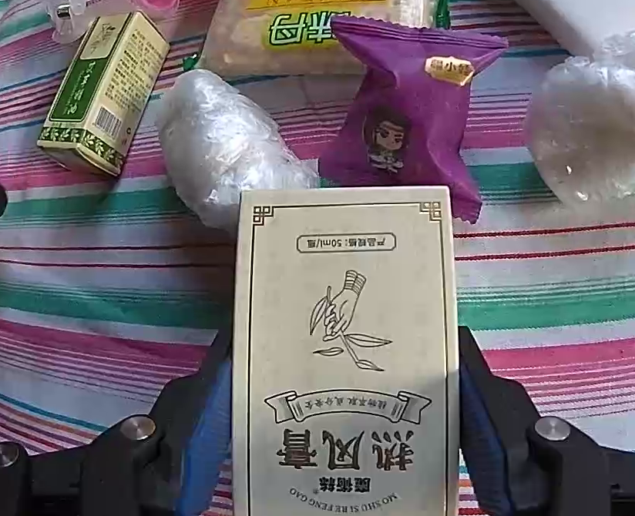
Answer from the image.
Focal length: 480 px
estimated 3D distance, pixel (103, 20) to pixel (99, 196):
3 inches
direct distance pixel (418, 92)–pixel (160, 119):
4 inches
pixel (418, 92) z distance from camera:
5 inches
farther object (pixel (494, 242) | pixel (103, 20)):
pixel (103, 20)
